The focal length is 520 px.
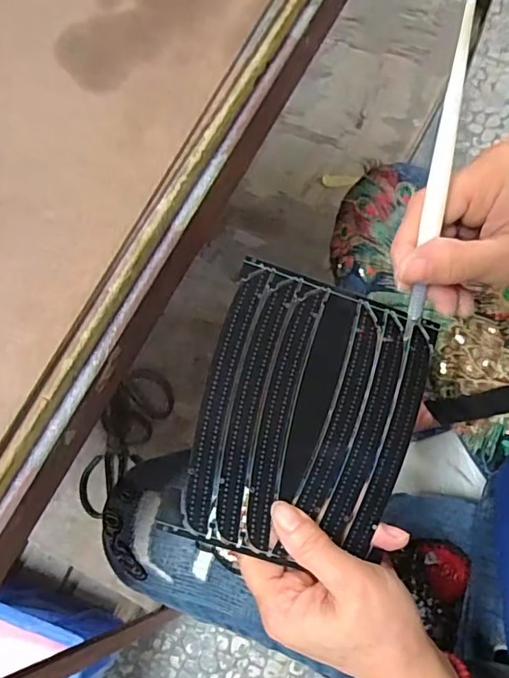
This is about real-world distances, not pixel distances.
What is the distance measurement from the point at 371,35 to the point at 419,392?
0.866 metres

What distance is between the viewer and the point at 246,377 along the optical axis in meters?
0.290

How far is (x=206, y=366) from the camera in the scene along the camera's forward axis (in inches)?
31.55

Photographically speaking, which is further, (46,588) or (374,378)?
(46,588)

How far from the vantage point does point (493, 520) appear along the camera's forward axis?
34.9 cm

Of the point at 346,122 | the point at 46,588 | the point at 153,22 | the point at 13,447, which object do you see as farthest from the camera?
the point at 346,122

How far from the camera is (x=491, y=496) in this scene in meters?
0.364

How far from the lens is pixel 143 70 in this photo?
1.033 feet

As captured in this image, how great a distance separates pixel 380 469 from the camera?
0.279 m

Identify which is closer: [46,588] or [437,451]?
[437,451]

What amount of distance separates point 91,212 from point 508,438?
1.214ft

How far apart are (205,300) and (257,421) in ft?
1.852

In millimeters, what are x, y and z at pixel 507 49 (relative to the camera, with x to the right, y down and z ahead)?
(558, -605, 1237)

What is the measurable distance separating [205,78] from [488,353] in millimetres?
314

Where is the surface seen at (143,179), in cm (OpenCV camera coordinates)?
(-5.3, -7.4, 28.7)

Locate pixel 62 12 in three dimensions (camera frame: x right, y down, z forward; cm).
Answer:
(-10.1, -16.9, 33.2)

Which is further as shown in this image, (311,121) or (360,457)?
(311,121)

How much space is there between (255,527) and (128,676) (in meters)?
0.818

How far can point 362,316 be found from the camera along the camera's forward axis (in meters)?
0.306

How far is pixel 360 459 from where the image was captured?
0.280 meters

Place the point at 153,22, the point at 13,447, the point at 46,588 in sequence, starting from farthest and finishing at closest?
the point at 46,588 → the point at 153,22 → the point at 13,447

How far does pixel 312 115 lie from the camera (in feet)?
3.076

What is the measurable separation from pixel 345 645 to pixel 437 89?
0.914 meters
